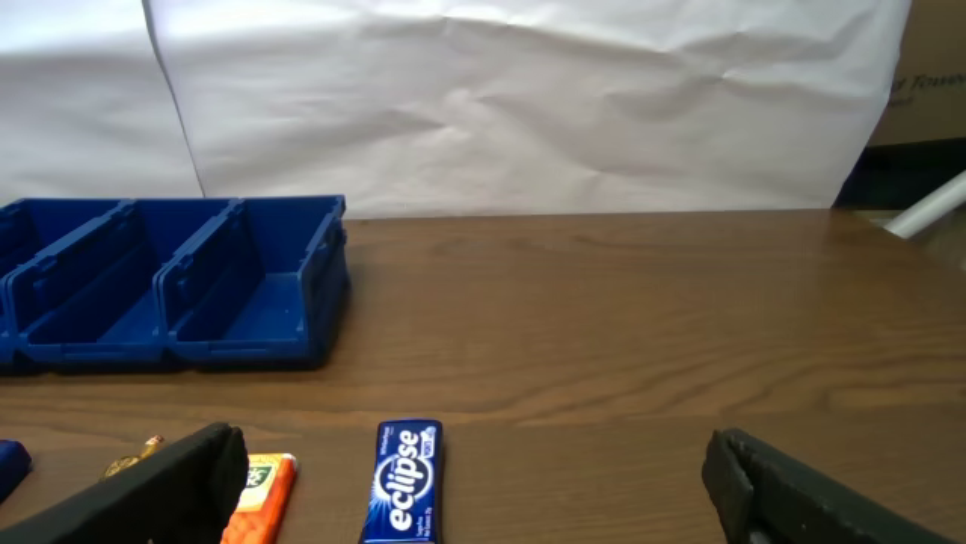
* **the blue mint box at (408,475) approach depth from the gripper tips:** 0.11 m.
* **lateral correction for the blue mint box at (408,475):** Left.
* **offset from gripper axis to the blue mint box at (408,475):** Left 0.04 m, then down 0.14 m.
